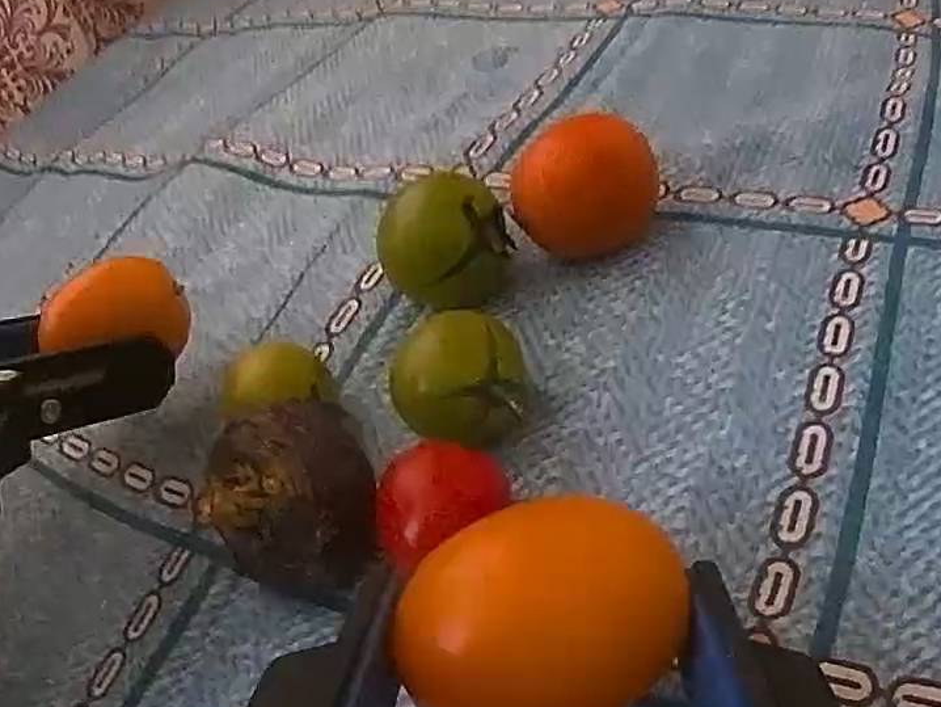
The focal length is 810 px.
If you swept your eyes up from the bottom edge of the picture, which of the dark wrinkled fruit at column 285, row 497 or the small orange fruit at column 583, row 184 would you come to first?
the dark wrinkled fruit

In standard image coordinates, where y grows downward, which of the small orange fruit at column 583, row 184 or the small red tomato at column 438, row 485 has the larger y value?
the small red tomato

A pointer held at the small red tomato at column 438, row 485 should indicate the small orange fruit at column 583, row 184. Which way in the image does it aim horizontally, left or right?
right

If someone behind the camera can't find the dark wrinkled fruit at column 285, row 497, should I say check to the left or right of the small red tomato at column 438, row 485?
left

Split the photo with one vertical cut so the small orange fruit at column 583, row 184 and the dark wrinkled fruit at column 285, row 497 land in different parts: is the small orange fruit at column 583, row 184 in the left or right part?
right

